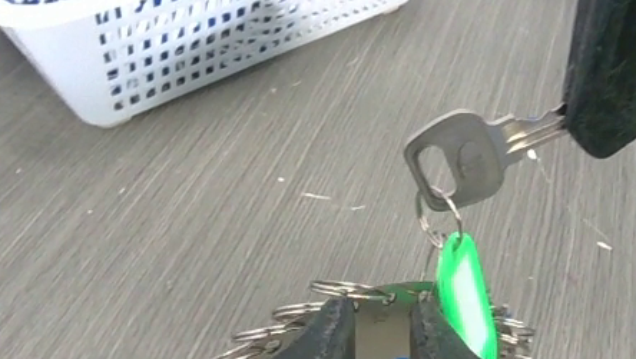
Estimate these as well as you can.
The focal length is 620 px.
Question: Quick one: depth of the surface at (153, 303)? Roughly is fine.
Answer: 32 centimetres

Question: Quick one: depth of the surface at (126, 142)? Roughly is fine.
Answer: 40 centimetres

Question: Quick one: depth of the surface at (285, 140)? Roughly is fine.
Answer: 40 centimetres

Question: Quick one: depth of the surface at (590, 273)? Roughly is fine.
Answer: 33 centimetres

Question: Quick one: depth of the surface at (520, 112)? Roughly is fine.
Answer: 43 centimetres

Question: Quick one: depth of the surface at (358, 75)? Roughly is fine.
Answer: 46 centimetres

